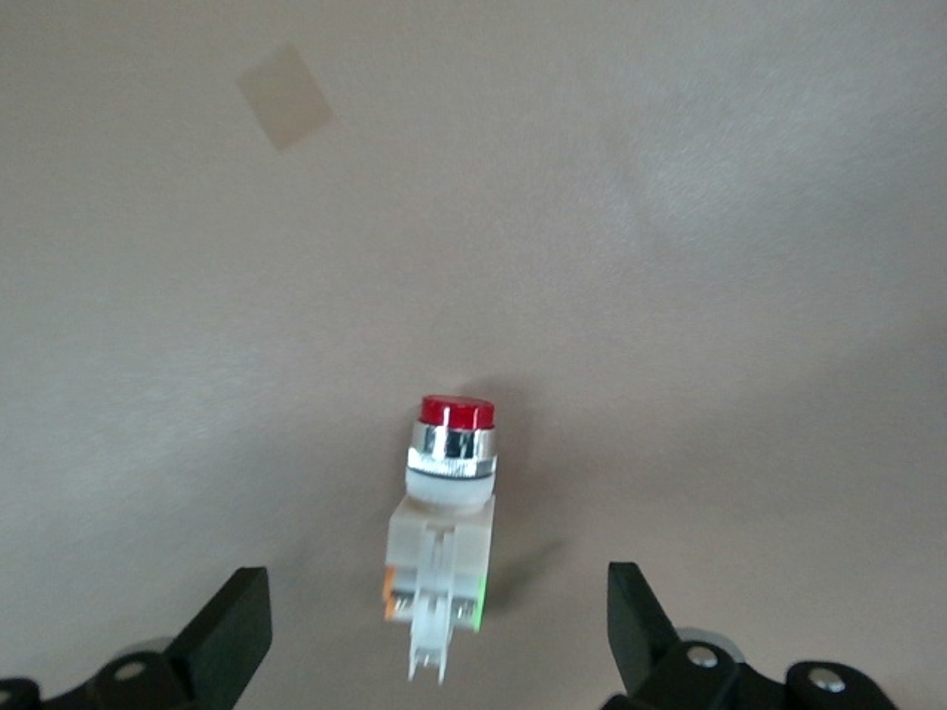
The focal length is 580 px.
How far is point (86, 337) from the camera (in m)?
0.198
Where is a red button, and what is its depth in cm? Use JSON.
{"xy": [446, 518], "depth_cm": 17.5}
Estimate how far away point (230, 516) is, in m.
0.200
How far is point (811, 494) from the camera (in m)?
0.190
